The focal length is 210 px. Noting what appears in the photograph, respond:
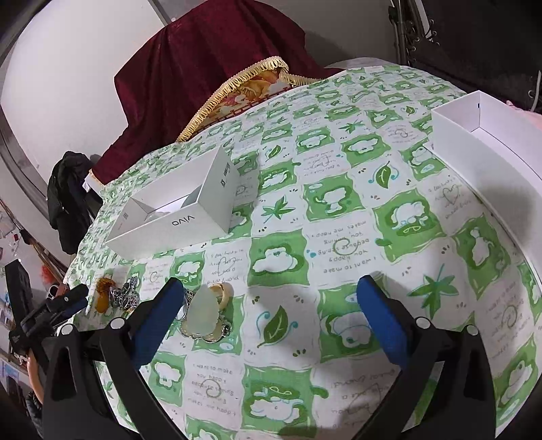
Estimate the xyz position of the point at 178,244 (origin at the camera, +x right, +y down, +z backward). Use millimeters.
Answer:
(-95, 24, -203)

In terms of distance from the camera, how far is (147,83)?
359mm

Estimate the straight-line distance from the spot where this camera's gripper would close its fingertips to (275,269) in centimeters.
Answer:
1.3

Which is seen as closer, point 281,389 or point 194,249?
point 281,389

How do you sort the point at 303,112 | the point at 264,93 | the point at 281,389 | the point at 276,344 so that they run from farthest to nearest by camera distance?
the point at 264,93 > the point at 303,112 > the point at 276,344 > the point at 281,389

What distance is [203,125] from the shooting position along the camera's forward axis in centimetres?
47.0

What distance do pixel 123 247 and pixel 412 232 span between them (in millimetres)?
298

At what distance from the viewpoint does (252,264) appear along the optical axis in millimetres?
153

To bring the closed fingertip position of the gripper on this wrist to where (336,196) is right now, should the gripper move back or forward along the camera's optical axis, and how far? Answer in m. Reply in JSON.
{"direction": "forward", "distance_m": 0.029}

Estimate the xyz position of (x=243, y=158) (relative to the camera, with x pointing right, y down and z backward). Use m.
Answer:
(-0.035, -0.084, -0.266)

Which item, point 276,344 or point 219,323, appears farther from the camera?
point 219,323

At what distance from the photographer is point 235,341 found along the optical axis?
0.12m

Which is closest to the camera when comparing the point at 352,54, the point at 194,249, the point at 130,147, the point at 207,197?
the point at 207,197

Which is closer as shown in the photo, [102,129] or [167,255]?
[167,255]

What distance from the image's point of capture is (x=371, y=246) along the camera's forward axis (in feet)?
0.39

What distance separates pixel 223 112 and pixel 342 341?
0.52m

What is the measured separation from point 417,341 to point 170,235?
0.21 m

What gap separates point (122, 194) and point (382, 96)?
668 millimetres

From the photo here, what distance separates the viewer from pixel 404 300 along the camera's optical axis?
9.0 centimetres

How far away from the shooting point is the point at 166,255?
0.21 m

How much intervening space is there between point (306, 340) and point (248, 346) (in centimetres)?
3.7

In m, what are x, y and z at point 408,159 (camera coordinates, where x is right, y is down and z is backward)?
(0.120, -0.054, -0.146)

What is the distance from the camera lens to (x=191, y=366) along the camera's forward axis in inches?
4.53

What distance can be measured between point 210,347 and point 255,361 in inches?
1.44

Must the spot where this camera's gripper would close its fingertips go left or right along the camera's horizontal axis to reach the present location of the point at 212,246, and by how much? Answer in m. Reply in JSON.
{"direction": "left", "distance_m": 0.053}

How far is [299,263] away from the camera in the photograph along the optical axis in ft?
0.45

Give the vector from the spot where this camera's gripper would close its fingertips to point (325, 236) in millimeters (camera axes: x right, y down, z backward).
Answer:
(37, -26, -11)
